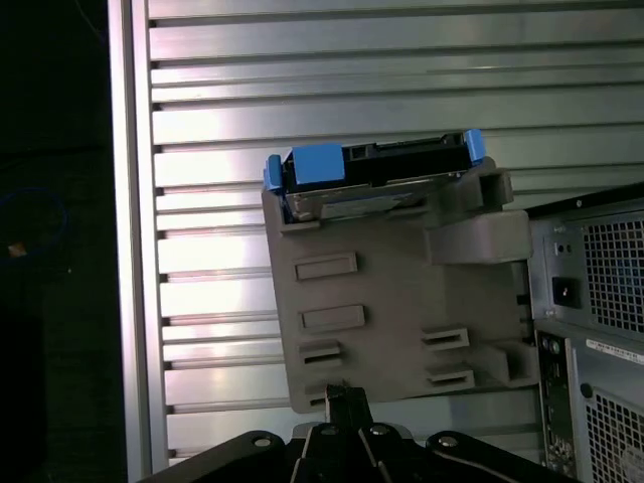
1. Give me the range from the camera to the disk near (372,171). Answer in meters.
0.214
2. Work out how far the spot at (44,23) is from the camera's viewpoint. Answer in meters.
1.209
3. Guess how far the spot at (259,351) is from the lens. Answer in meters.
0.361
4. How far off is the spot at (222,387) from whoever took this picture, in meters?
0.360
5. What's the distance to the spot at (317,54) from the camera position, in meters?
0.372
6. Less than 0.9 meters from the camera: is that where the spot at (278,93) is? Yes or no?
Yes
7. What's the distance from my viewpoint to the spot at (575,238), in meters?
0.316
8. What's the depth to the spot at (388,138), in meters?
0.371
